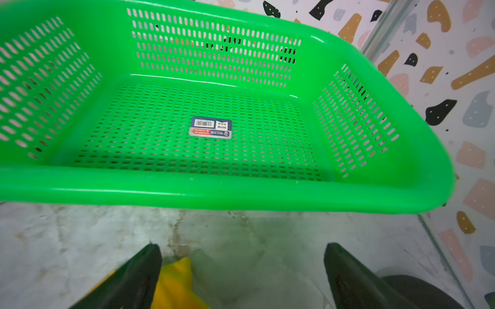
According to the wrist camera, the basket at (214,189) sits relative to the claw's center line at three centimetres up.
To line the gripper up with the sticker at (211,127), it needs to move five centimetres to the left.
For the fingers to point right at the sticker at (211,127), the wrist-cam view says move up.
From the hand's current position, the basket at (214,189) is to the left.
